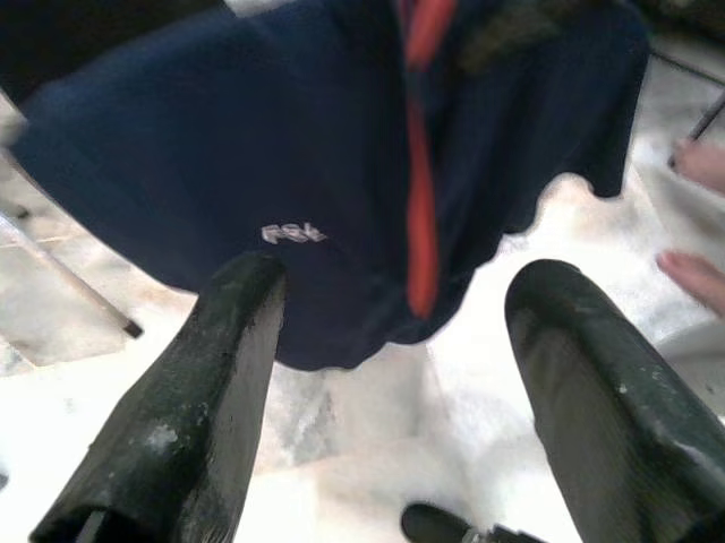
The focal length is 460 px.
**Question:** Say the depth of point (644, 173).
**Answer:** Around 0.989 meters.

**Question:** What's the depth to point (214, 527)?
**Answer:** Around 0.062 meters.

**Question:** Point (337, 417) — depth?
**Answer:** Around 0.775 meters.

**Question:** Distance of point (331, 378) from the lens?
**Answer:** Around 0.803 meters.

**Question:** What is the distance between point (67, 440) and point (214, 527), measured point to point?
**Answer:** Around 0.852 meters.

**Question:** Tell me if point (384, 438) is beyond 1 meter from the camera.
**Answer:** Nope.

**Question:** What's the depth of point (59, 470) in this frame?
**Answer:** Around 0.716 meters.

